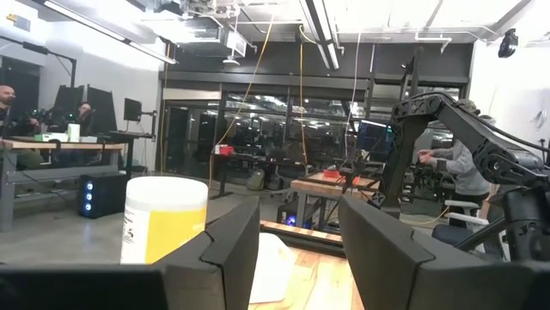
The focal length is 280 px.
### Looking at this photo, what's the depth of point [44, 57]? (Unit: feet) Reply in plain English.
12.3 ft.

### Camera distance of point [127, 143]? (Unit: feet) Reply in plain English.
It's about 12.0 ft away.

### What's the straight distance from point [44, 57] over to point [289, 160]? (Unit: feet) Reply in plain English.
Roughly 12.3 ft.

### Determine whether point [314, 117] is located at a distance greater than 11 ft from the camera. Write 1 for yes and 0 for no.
1

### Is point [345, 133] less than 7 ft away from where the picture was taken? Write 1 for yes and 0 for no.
0

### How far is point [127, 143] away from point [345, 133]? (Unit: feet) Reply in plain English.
10.8 ft

